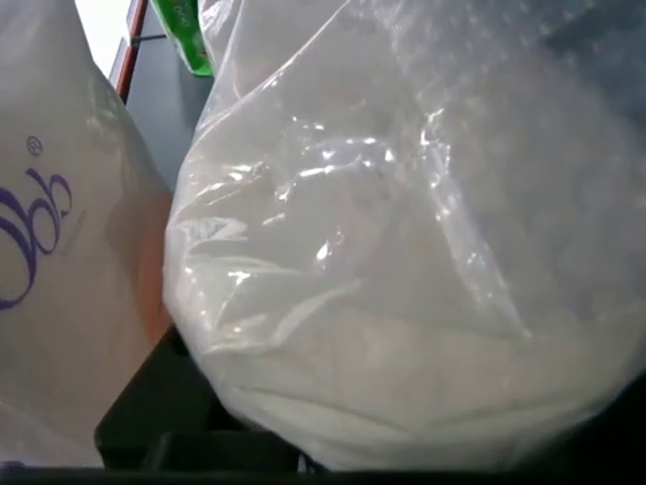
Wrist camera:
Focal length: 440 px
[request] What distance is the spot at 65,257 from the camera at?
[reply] 0.158 m.
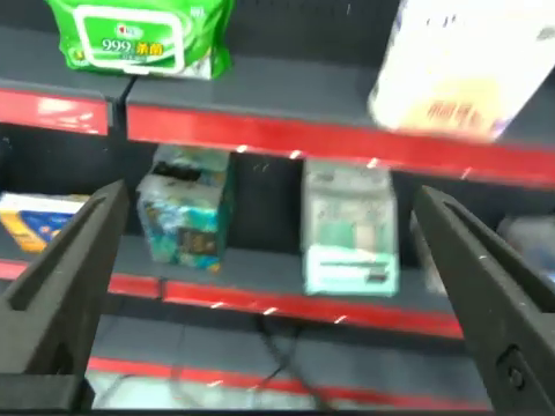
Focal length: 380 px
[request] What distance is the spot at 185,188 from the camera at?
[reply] 0.595 m.
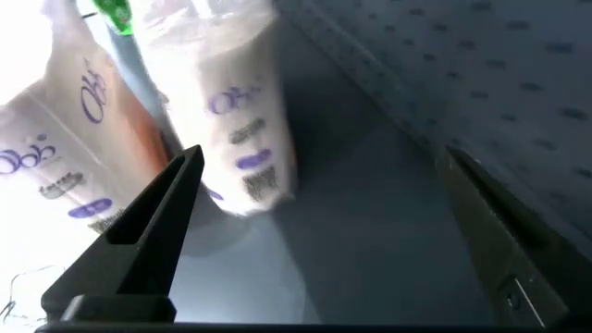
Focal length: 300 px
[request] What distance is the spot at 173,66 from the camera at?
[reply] 0.155 m.
